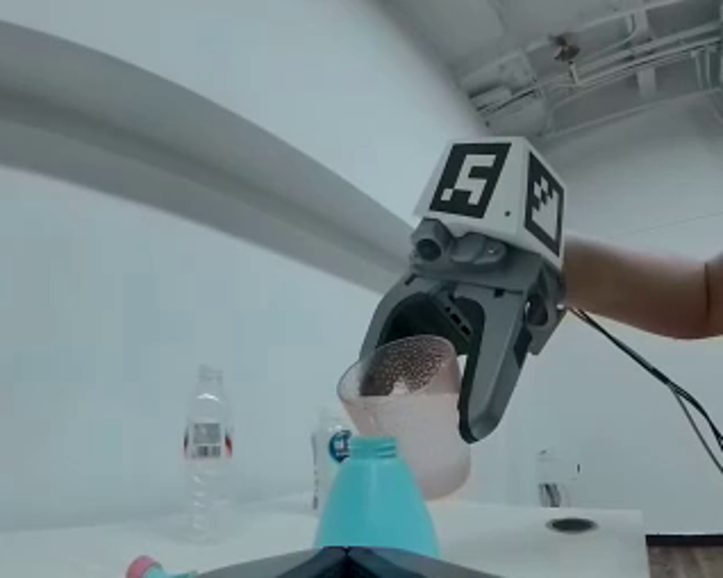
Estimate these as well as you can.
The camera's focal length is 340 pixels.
How far is pixel (514,194) from me, looking through this camera, in millimeters?
196 millimetres.
How far is pixel (335,196) from me, looking through this camera, in millimeters?
910 millimetres.
How far is pixel (205,292) from me, looking through this camera, in millimeters?
659 millimetres.
How far is pixel (110,158) from me, looking through this camera, in millimeters?
584 millimetres.
How far is pixel (158,149) from me, looking through this camera, in millimeters?
668 millimetres.
How far is pixel (533,365) from me, looking through this camera, in millimeters?
2186 millimetres.
the depth at pixel (555,98), in millimeters?
2424 millimetres.
